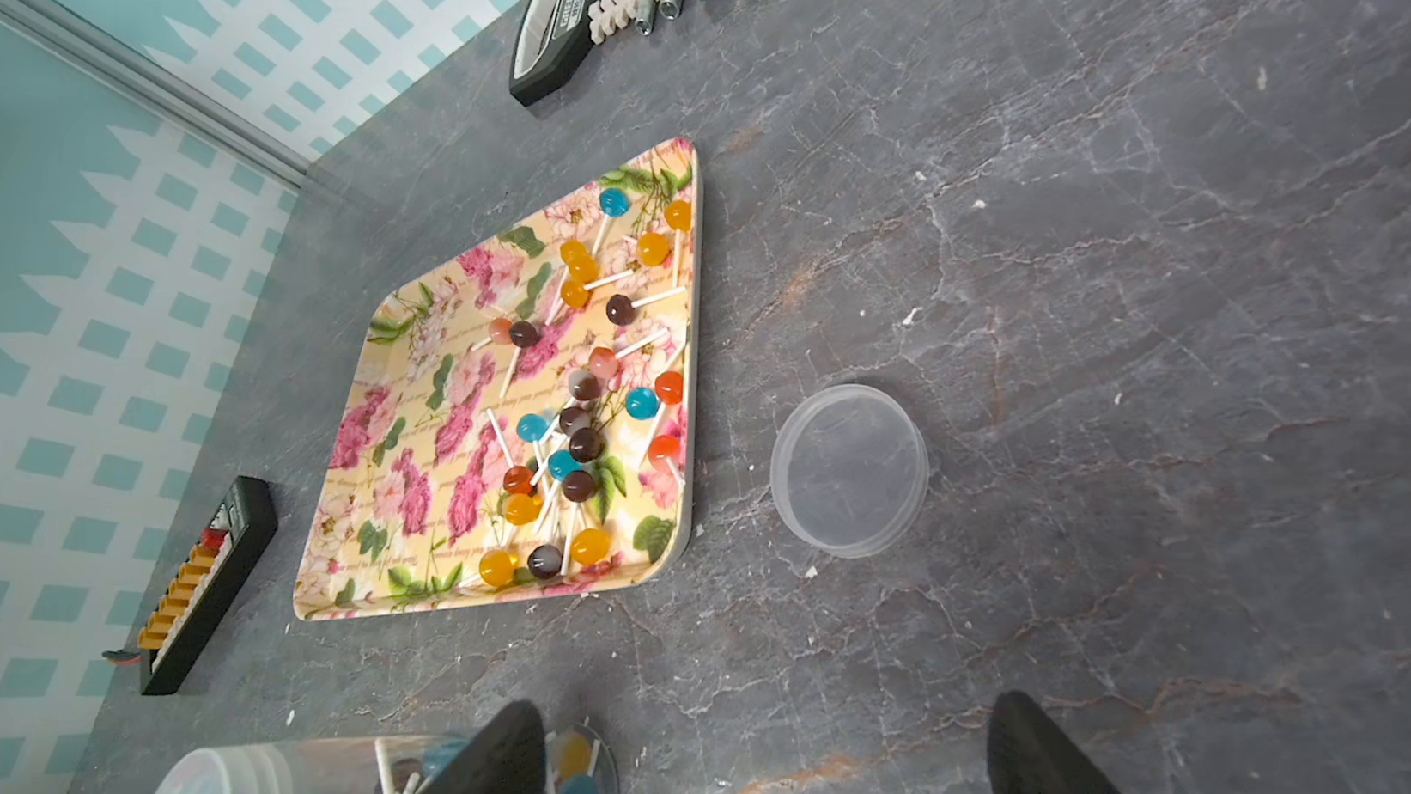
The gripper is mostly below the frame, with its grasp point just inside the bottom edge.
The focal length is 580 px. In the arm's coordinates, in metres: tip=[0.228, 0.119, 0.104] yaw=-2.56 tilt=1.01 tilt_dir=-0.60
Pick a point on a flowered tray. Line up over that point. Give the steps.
Flowered tray: pixel (409, 513)
Where the gripper would land: (928, 730)
Offset right in the picture ≈ -0.291 m
Offset up in the picture ≈ 0.100 m
Picture right, in the arm's axes = (cos(yaw), sin(yaw)) = (cos(-2.56), sin(-2.56)) = (-0.836, -0.549)
Picture up, in the arm's axes = (-sin(yaw), cos(yaw)) = (0.549, -0.836)
Move = offset right × picture right + offset up × picture up = -0.291 × (-0.836, -0.549) + 0.100 × (0.549, -0.836) = (0.298, 0.076) m
New position = tip + move = (0.228, 0.119) + (0.298, 0.076) = (0.526, 0.195) m
Length of the move = √(0.298² + 0.076²) = 0.308 m
Already lined up (within 0.02 m)? 0.308 ≥ 0.02, so no
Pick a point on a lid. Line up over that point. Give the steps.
Lid: pixel (850, 452)
Where the gripper would land: (928, 730)
Offset right in the picture ≈ -0.016 m
Offset up in the picture ≈ 0.082 m
Picture right, in the arm's axes = (cos(yaw), sin(yaw)) = (cos(-2.56), sin(-2.56)) = (-0.836, -0.549)
Picture up, in the arm's axes = (-sin(yaw), cos(yaw)) = (0.549, -0.836)
Move = offset right × picture right + offset up × picture up = -0.016 × (-0.836, -0.549) + 0.082 × (0.549, -0.836) = (0.058, -0.060) m
New position = tip + move = (0.228, 0.119) + (0.058, -0.060) = (0.286, 0.059) m
Length of the move = √(0.058² + (-0.060)²) = 0.083 m
Already lined up (within 0.02 m)? 0.083 ≥ 0.02, so no
